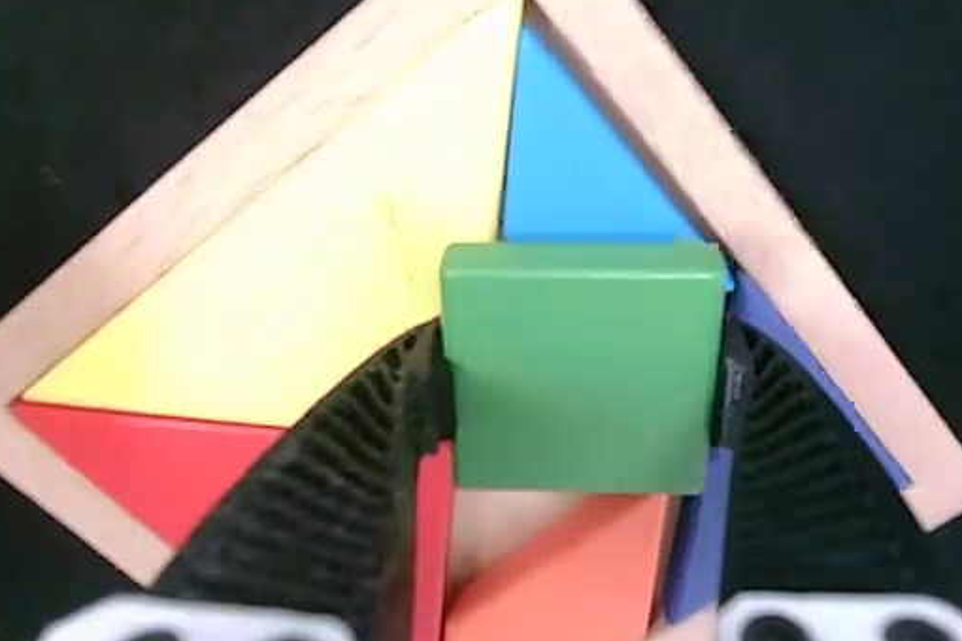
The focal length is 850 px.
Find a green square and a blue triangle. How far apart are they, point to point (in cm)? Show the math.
Green square: pixel (580, 345), depth ≈ 12.5 cm
Blue triangle: pixel (576, 185), depth ≈ 13.3 cm
Gap in the image plane ≈ 2.4 cm
Depth gap = 13.3 − 12.5 = 0.8 cm
Straight-line distance = √(gap in the image plane² + depth gap²) = √(2.4² + 0.8²) = 2.5 cm
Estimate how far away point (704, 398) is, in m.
0.129
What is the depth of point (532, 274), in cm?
12.1
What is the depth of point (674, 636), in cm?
16.5
